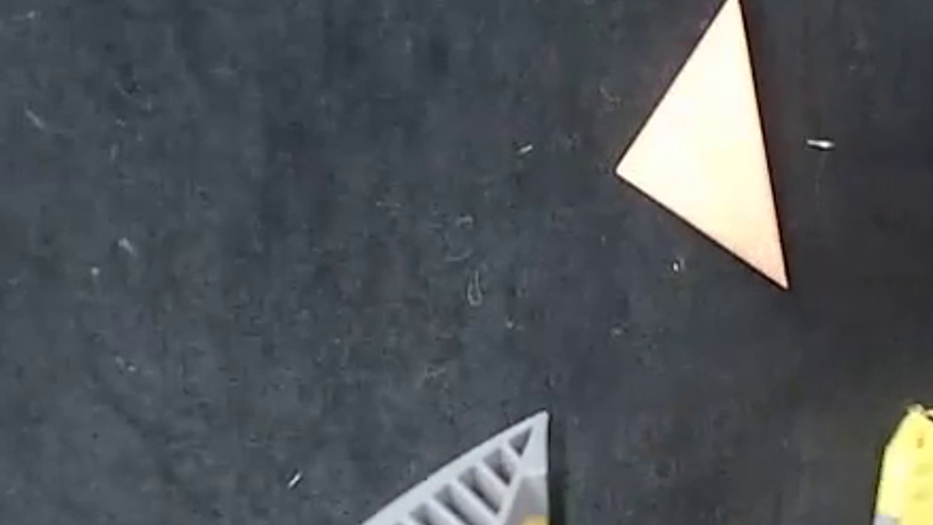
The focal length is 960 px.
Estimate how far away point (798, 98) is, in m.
0.16
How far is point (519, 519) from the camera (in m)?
0.11
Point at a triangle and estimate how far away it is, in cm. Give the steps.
Position in the image: (710, 158)
Edge pixels: (619, 163), (764, 138)
Size in pixels = √((764 - 619)² + (163 - 138)²) = 147 px
Real size ≈ 2.5 cm
Depth = focal length · real size / size in pixels = 960 · 2.5 / 147 = 16.3 cm
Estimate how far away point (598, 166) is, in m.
0.17
